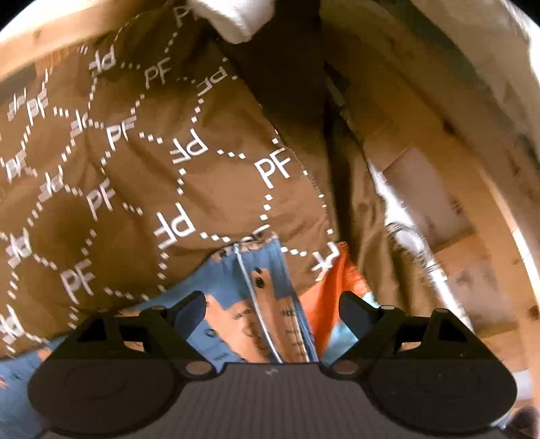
<question>camera to pixel (143, 218) distance pls</question>
<answer>7.1in</answer>
<question>Of the two, pixel (352, 243) and pixel (252, 105), which is closest to the camera?</question>
<answer>pixel (252, 105)</answer>
<question>What's the range from the camera to pixel (337, 139)?</question>
<answer>10.5in</answer>
<question>Estimate how far from the lens pixel (179, 342) is.</question>
<answer>2.7in</answer>
<question>Say which is more distant from the camera: pixel (438, 177) or pixel (166, 287).</question>
<answer>pixel (438, 177)</answer>
